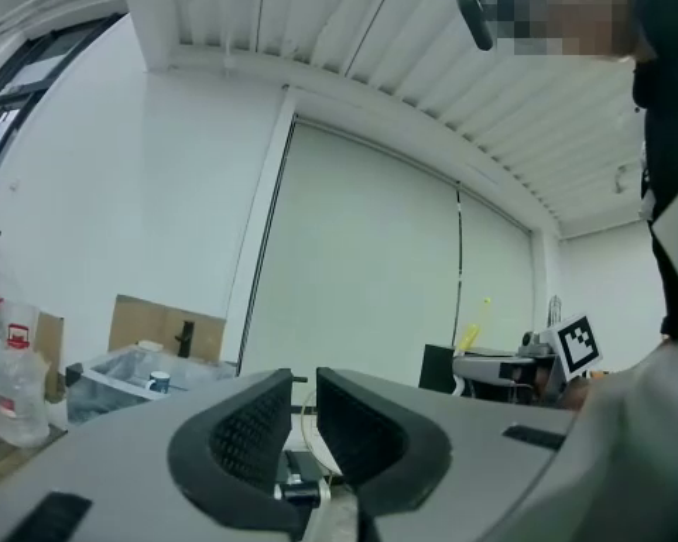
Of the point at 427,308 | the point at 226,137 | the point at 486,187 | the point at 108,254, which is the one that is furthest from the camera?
the point at 486,187

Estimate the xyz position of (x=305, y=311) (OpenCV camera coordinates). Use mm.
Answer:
(-208, 260, 1341)

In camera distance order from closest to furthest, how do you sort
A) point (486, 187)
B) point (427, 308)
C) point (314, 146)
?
point (314, 146) < point (427, 308) < point (486, 187)

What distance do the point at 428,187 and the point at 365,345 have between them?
1550 mm

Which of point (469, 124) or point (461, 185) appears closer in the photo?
point (469, 124)

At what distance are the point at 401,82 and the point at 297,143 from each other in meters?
1.000

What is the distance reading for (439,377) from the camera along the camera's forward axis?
852mm

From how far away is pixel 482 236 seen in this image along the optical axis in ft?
7.192

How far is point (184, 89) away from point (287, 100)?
2.561 feet

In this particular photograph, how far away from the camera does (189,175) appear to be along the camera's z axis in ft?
3.194

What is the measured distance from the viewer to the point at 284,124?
1212 millimetres

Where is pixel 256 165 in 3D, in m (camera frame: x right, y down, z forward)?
(-0.487, -0.646, 1.143)

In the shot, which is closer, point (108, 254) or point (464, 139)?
point (108, 254)

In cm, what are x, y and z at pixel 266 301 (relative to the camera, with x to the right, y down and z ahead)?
(-44.0, 19.1, 124.7)

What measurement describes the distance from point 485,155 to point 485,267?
3.943ft

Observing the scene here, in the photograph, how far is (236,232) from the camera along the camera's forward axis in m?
1.059

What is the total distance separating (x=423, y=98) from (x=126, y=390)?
2502 millimetres

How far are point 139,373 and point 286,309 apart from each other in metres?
0.866

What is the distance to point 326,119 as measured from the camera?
151.6 centimetres

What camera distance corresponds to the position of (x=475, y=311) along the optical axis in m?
2.011

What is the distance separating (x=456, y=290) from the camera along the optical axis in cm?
191.8

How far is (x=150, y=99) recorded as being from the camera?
2.842 feet
